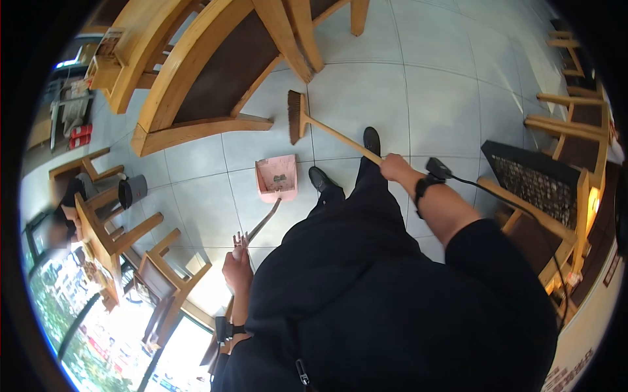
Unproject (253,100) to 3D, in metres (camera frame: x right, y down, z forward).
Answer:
(-0.445, -0.682, 1.044)

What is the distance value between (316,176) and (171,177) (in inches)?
48.00

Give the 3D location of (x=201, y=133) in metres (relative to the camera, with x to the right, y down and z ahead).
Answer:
(-0.356, -0.221, 0.465)

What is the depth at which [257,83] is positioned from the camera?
61.5cm

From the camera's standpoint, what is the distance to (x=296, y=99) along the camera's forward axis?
104.8 cm

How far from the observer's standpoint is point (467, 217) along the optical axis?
26.4cm

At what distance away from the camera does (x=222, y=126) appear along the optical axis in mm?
598

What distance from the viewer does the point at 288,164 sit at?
117.4 centimetres

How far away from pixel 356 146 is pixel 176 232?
5.600 ft

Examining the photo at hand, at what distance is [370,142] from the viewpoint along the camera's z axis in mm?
1109

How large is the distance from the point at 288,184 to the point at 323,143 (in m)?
0.335

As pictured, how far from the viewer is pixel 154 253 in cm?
112.4

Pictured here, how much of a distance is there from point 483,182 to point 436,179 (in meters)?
1.351

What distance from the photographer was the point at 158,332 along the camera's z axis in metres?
0.835

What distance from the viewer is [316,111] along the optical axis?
107.5 cm

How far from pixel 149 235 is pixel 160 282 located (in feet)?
1.932

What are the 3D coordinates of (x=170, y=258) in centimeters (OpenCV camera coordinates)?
(-173.2, 53.5, 169.5)
